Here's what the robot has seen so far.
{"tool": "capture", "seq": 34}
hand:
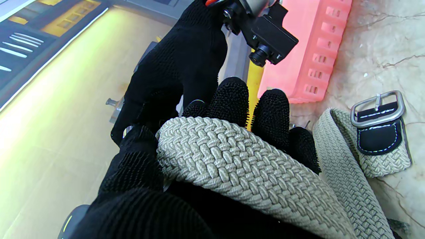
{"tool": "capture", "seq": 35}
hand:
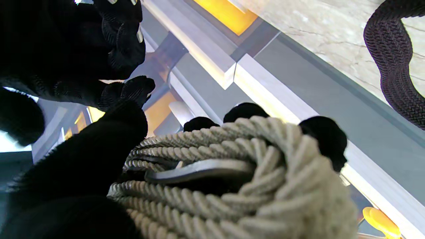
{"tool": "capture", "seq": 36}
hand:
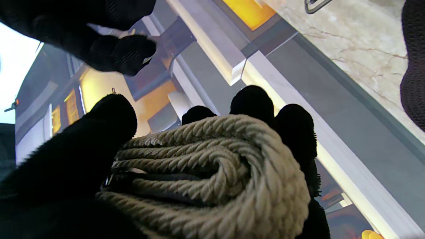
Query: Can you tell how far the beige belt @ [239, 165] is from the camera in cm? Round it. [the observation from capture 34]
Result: 7
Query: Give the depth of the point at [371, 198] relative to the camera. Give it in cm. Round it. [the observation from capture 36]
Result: 29
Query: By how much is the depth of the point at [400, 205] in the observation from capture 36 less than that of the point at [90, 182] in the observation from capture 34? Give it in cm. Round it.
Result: 11
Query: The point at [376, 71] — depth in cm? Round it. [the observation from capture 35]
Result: 26
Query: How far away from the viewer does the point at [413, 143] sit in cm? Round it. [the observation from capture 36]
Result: 29
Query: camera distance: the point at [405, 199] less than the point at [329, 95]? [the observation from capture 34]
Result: yes
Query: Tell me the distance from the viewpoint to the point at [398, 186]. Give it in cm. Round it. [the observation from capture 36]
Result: 28
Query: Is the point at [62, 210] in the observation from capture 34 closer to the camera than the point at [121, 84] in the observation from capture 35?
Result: no
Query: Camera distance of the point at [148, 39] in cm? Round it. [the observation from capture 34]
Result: 64
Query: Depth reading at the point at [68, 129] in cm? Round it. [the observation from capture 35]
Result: 80
